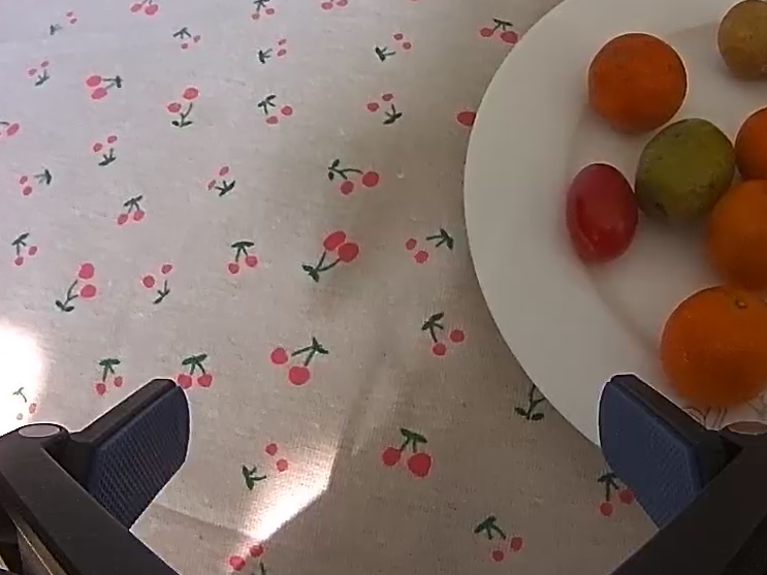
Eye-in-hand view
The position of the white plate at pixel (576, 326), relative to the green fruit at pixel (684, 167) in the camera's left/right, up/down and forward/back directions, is 0.032 meters left, 0.044 meters down and 0.001 meters back.
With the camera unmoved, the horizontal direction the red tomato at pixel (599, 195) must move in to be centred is left.
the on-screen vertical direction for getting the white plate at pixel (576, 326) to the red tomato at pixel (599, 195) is up
